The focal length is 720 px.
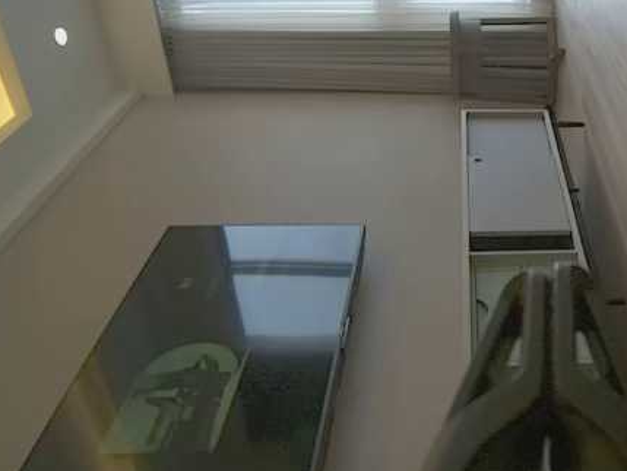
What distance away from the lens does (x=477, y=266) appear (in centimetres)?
202.8

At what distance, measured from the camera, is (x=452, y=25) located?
142.78 inches

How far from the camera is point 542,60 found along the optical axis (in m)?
3.565

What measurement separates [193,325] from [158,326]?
110 millimetres

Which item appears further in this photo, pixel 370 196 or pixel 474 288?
pixel 370 196

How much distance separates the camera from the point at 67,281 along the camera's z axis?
2.985 metres

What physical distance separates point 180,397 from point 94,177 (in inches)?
64.85

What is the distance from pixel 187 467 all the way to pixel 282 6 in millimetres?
2687

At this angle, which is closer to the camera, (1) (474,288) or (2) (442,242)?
(1) (474,288)

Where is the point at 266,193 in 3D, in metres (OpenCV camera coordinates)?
(-0.182, -0.179, 3.284)

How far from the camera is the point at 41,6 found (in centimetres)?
370.5

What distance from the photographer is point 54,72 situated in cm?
380.8

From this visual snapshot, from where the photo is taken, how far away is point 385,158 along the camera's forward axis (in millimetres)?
3409

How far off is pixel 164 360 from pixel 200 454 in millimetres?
407

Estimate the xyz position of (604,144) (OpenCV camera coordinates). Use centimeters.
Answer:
(100.9, -31.6, 240.4)

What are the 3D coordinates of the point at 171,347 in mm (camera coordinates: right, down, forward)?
(-397, 331, 2438)

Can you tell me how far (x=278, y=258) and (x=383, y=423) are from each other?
826 mm

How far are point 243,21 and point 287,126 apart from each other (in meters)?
0.646

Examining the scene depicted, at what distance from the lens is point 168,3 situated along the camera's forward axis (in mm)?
4127

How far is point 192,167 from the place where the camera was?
141.30 inches

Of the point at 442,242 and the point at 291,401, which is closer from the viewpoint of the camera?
the point at 291,401
